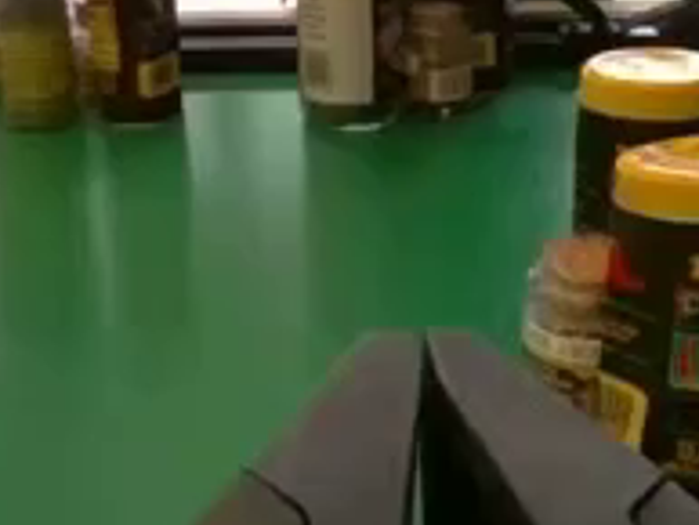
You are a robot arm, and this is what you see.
> the depth at the table near [190, 349], in mm?
448 mm.
> Depth estimate for the surface at [461, 45], please. Use mm.
650 mm.
> Quick one: depth of the surface at [617, 41], in mm?
730 mm.
> Need the closer of the surface at [110, 16] and the surface at [411, 295] to the camera.
The surface at [411, 295].
> If you stretched a string from the table near [190, 349] straight to the surface at [139, 237], how long would it be, in mm?
106 mm.
